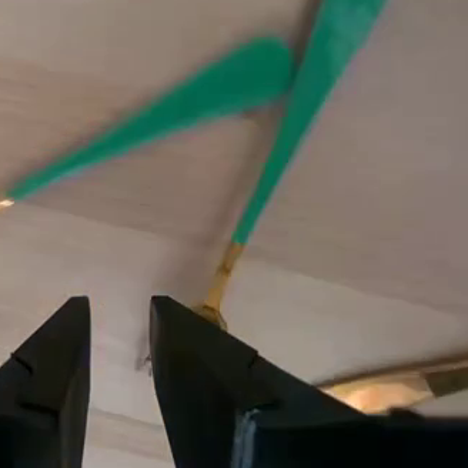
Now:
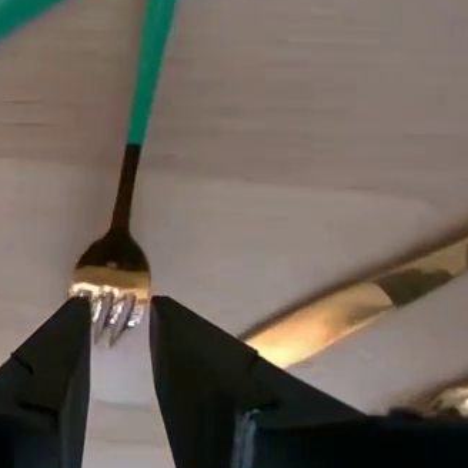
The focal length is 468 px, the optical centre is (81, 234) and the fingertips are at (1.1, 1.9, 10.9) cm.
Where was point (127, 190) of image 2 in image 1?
[226, 271]
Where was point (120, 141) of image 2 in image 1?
[227, 232]
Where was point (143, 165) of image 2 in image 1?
[244, 255]
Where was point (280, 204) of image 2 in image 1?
[348, 300]
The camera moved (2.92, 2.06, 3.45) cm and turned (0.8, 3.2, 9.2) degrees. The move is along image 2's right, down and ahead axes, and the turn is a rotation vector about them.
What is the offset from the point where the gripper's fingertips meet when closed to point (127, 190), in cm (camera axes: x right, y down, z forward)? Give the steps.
Match in image 1: (226, 271)
Lens distortion: small
Without the rotation = (226, 271) rotated by (-0.8, -3.2, -9.2) degrees = (203, 256)
Shift in x = 203 - 127 = 76 px
Pixels from centre = 203 - 81 = 122 px
Depth = (focal length * move right - pixels from centre * move ahead) / shift = (468 * 2.92 - 122 * 3.45) / 76 = (1366.56 - 420.9) / 76 = 945.66 / 76 = 12.4 cm
Right of the camera = (x - centre x) * depth / focal length = (127 - 81) * 12.4 / 468 = 1.2 cm
Down from the camera = (y - centre y) * depth / focal length = (190 - 234) * 12.4 / 468 = -1.2 cm
Offset = (right, down, depth) - fingertips = (1.2, -1.2, 12.4) - (1.1, 1.9, 10.9) = (0.1, -3.1, 1.5) cm
Between the fingers? no
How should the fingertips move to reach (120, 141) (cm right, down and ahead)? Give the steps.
Match in image 1: (227, 232)
Lens distortion: small
Without the rotation = (227, 232) rotated by (-0.8, -3.2, -9.2) degrees = (197, 218)
Shift in x = 197 - 120 = 77 px
Pixels from centre = 197 - 81 = 116 px
Depth = (focal length * move right - pixels from centre * move ahead) / shift = (468 * 2.92 - 116 * 3.45) / 77 = (1366.56 - 400.2) / 77 = 966.36 / 77 = 12.6 cm
Right of the camera = (x - centre x) * depth / focal length = (120 - 81) * 12.6 / 468 = 1.1 cm
Down from the camera = (y - centre y) * depth / focal length = (141 - 234) * 12.6 / 468 = -2.5 cm
Offset = (right, down, depth) - fingertips = (1.1, -2.5, 12.6) - (1.1, 1.9, 10.9) = (0.0, -4.4, 1.7) cm
Between the fingers? no
